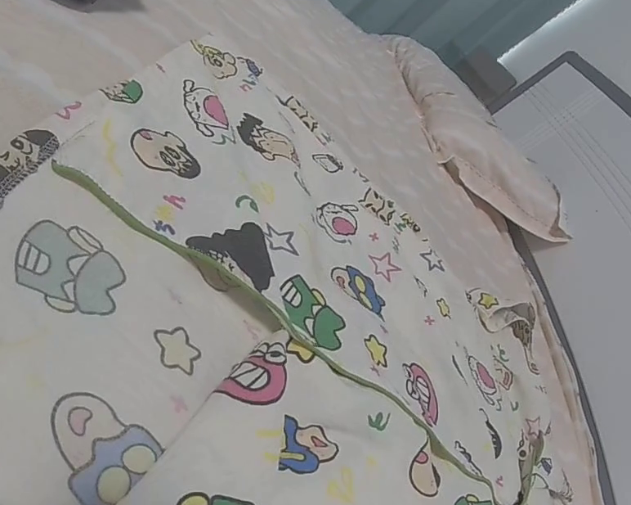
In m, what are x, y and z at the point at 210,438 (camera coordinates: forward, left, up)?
(0.149, 0.040, -0.071)

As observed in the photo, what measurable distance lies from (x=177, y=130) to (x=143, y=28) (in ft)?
0.415

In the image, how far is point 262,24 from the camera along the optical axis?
523 mm

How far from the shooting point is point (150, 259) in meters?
0.183

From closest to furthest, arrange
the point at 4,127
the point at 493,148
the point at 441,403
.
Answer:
the point at 4,127 → the point at 441,403 → the point at 493,148

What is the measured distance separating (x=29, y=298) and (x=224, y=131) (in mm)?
188

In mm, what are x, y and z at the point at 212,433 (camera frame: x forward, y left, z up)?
(151, 39, -70)

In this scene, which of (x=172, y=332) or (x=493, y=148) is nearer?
(x=172, y=332)

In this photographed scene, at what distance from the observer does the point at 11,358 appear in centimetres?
11.6

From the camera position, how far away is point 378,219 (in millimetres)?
384

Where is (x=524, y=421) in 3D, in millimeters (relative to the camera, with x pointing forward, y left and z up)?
(422, -235, -176)

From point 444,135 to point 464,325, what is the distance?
484 millimetres

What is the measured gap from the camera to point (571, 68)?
3.861 ft

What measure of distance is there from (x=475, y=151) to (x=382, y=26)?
37.24 inches

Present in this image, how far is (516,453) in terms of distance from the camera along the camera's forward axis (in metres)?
0.349

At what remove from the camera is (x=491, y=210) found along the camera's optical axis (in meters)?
0.913

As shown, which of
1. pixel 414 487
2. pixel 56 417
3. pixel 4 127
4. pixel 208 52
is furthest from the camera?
pixel 208 52

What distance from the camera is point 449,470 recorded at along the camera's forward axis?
0.857ft

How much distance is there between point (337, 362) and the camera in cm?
23.0

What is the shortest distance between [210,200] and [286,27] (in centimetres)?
47.2

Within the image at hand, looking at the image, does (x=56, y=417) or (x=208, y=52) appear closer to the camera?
(x=56, y=417)

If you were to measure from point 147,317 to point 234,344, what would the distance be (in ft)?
0.142

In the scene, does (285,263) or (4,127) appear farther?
(285,263)
